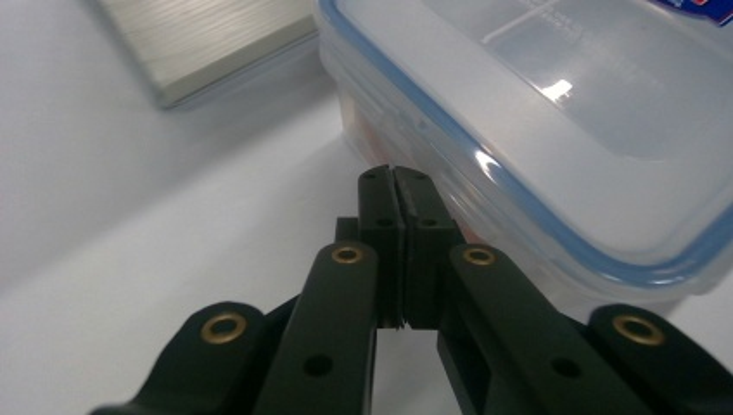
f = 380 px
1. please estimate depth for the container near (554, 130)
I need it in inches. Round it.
approx. 7 in
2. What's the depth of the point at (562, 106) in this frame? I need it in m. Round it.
approx. 0.18 m
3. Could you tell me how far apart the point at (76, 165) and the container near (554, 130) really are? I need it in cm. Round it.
approx. 21 cm
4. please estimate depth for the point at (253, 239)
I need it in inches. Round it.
approx. 6 in
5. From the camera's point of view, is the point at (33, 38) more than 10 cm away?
yep
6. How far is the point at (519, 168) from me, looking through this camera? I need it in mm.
approx. 162 mm
